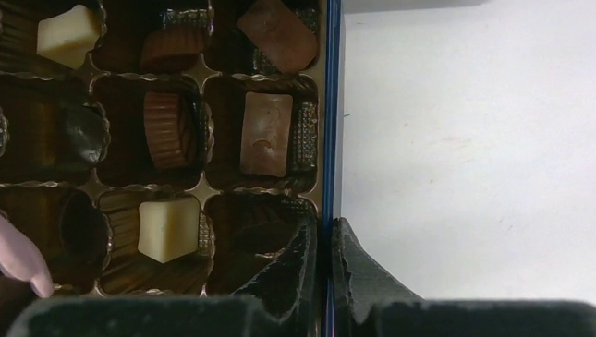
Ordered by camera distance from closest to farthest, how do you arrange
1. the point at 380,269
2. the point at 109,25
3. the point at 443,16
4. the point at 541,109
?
the point at 380,269 → the point at 109,25 → the point at 443,16 → the point at 541,109

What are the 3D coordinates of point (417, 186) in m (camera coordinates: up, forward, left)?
(-0.013, 0.274, -0.084)

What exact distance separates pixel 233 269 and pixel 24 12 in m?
0.144

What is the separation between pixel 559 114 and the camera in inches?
11.73

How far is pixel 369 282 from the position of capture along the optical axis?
0.084 m

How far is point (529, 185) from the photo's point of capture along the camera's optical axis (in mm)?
296

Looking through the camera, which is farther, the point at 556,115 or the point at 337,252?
the point at 556,115

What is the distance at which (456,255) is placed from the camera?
0.284 meters

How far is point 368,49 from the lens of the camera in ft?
0.855

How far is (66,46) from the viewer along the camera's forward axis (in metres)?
0.183

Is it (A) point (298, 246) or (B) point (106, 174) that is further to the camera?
(B) point (106, 174)

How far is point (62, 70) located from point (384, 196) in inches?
7.67

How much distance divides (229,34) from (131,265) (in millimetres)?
117

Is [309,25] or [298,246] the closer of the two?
[298,246]

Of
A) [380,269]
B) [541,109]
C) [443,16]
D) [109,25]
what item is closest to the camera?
[380,269]

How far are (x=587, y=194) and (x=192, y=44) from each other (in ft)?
1.054

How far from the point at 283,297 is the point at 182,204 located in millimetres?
127

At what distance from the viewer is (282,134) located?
18.6 centimetres

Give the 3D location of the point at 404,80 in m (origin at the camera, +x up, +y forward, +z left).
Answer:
(0.059, 0.267, -0.072)

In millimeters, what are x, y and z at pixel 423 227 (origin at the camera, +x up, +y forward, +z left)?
(-42, 277, -90)

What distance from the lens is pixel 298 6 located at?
0.639 feet

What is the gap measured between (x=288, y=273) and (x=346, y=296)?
0.062 feet

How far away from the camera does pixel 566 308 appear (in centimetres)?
3.2
